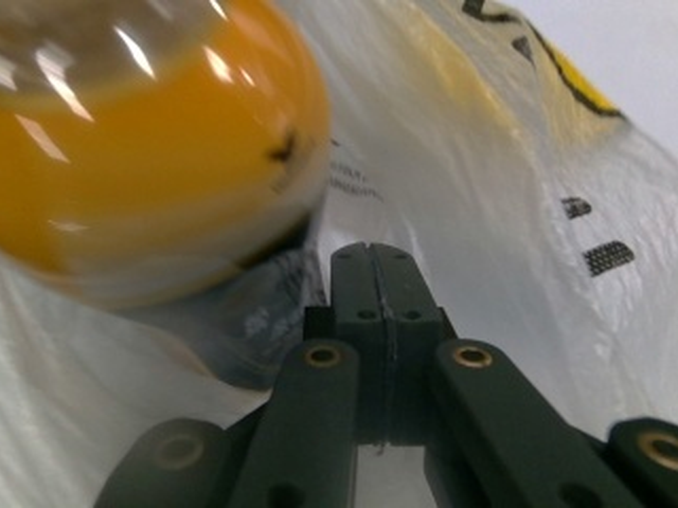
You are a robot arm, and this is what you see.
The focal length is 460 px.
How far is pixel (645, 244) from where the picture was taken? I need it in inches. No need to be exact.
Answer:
Pixel (645, 244) sits about 7 in away.
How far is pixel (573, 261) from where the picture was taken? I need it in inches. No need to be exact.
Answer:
Pixel (573, 261) sits about 7 in away.
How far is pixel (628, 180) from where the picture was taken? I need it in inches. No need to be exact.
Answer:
Pixel (628, 180) sits about 8 in away.
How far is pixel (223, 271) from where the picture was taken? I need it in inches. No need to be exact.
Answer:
Pixel (223, 271) sits about 3 in away.
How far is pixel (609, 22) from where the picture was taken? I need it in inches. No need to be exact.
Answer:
Pixel (609, 22) sits about 10 in away.
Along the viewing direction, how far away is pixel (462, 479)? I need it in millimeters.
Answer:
The depth is 64 mm.
